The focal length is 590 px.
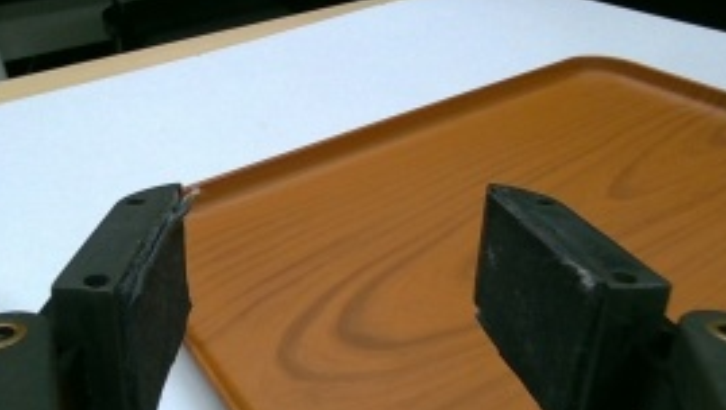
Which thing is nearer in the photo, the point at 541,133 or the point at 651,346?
the point at 651,346

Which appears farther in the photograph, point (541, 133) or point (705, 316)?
point (541, 133)

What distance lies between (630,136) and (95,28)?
5.107ft

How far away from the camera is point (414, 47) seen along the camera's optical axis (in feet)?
1.642

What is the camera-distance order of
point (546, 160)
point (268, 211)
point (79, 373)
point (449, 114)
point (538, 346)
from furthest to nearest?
point (449, 114) > point (546, 160) > point (268, 211) > point (538, 346) > point (79, 373)

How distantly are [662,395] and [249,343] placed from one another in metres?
0.163

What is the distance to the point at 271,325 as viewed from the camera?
22.4 centimetres

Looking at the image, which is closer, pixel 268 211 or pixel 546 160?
pixel 268 211

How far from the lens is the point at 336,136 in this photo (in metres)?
0.331

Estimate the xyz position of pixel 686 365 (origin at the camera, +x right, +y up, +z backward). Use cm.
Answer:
(3.7, -1.9, -7.2)

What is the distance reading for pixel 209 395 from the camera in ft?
0.650

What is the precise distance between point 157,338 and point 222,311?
0.491 feet

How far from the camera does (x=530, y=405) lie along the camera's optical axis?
7.92 inches

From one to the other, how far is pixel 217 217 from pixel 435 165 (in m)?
0.126

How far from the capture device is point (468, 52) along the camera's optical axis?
49.1cm

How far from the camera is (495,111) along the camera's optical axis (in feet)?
1.290

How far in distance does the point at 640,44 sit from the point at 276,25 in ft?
1.082

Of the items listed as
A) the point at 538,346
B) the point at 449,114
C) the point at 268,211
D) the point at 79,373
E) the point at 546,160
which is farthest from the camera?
the point at 449,114

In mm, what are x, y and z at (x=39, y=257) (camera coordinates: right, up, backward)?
(-148, -24, -250)

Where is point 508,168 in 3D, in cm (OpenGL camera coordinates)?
(7.9, 2.0, -33.5)

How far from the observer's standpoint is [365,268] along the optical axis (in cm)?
25.6

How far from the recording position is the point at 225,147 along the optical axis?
0.345 m

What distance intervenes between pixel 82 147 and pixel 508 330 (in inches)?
12.29
